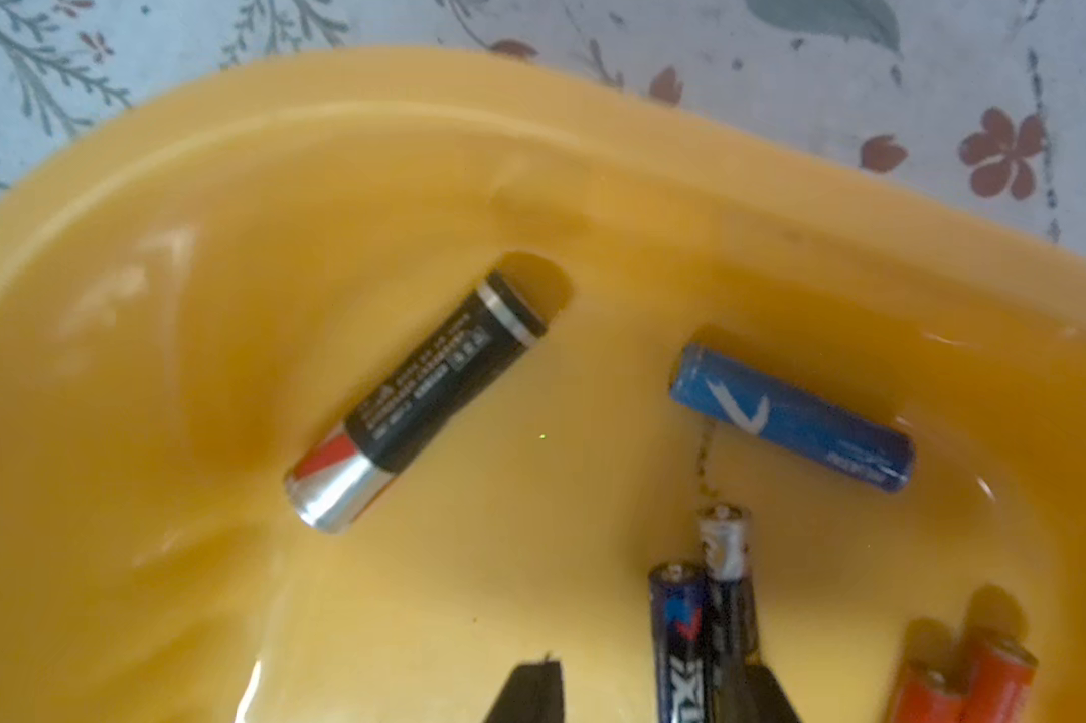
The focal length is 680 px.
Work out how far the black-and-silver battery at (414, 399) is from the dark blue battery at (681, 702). 2.6in
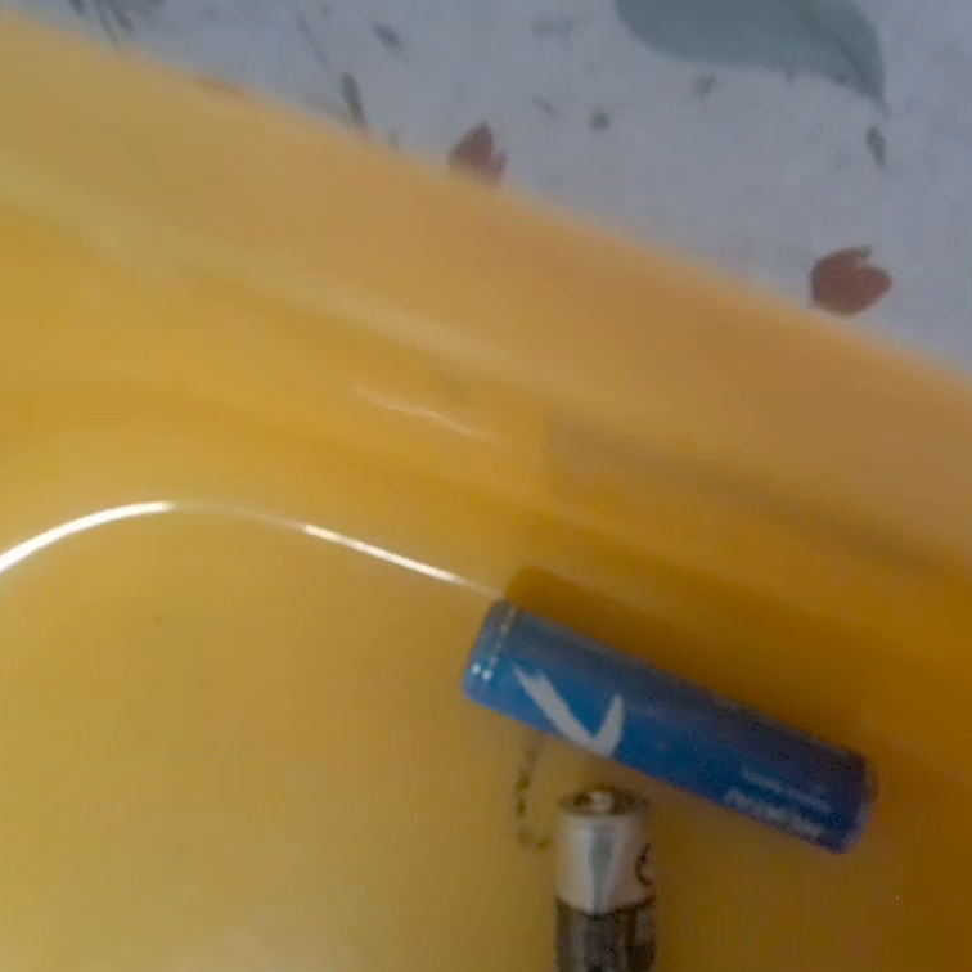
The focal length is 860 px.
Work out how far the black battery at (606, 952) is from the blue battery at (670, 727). 0.9in
